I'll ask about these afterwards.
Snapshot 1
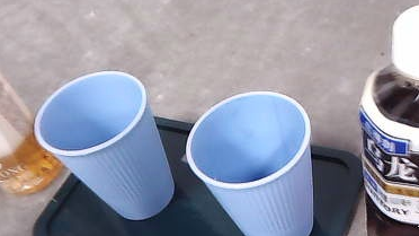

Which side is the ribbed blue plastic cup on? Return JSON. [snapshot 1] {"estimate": "left"}
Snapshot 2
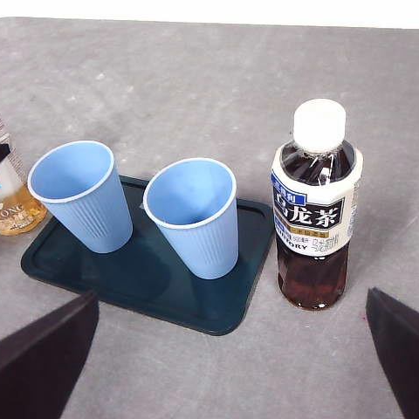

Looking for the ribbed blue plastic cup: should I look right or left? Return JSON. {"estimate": "left"}
